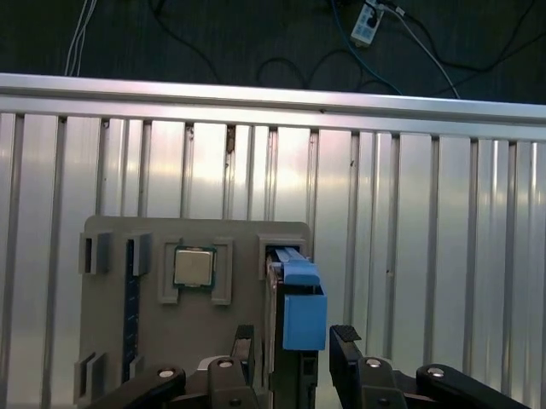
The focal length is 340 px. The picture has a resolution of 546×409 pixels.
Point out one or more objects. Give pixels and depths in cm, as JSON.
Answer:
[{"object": "small square chip", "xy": [194, 266], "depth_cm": 29.7}]

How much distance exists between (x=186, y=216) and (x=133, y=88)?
0.432 ft

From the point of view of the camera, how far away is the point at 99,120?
0.319 metres

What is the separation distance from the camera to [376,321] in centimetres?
32.3

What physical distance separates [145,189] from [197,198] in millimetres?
51

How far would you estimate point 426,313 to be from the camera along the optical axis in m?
0.326

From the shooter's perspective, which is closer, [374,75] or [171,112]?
[171,112]

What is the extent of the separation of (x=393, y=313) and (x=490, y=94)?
1.225m

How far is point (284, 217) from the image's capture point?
322 millimetres

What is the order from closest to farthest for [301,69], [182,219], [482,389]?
[482,389] < [182,219] < [301,69]

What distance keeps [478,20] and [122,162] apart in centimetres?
141.5

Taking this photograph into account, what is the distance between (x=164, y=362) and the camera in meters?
0.306

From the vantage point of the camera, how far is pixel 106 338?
0.999 ft

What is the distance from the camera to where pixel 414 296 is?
325mm

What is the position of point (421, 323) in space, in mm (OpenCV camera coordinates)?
(145, 110, 325)

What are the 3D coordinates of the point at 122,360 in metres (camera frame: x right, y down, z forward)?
(-0.124, 0.126, 0.279)

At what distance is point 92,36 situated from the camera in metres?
1.164

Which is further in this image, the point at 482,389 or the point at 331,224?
the point at 331,224
